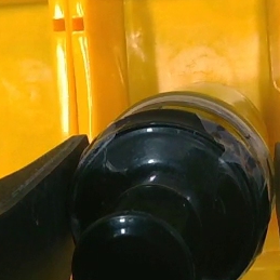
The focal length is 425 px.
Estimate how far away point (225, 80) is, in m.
0.29
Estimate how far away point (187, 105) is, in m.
0.13
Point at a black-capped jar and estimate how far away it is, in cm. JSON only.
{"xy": [170, 205], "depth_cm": 9.7}
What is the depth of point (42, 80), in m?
0.30
